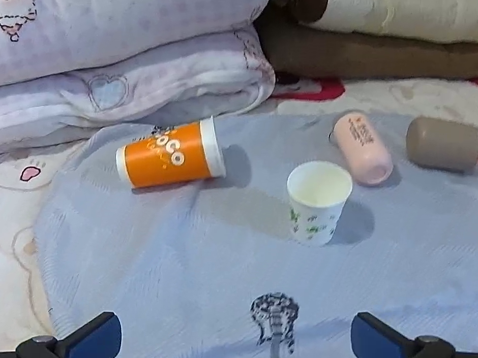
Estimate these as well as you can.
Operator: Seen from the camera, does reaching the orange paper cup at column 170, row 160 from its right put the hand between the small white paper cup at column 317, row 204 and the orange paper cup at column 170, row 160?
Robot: yes
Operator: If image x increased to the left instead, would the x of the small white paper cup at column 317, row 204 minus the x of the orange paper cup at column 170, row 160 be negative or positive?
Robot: negative
